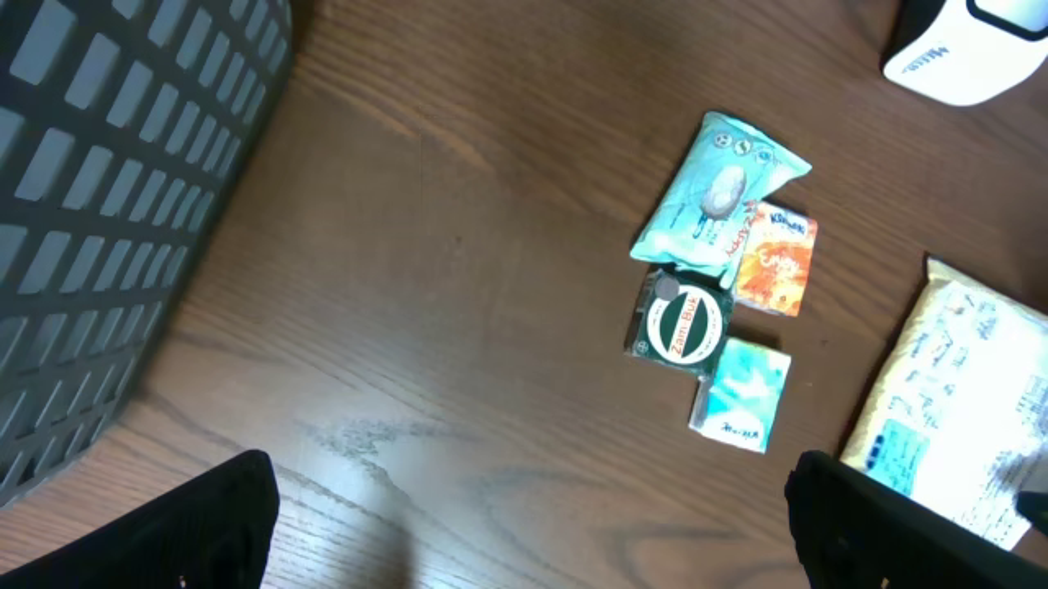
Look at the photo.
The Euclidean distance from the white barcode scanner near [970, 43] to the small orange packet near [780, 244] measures 20 cm.
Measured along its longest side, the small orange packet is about 7 cm.
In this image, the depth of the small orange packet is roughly 38 cm.
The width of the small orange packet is 5 cm.
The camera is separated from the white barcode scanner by 38 cm.
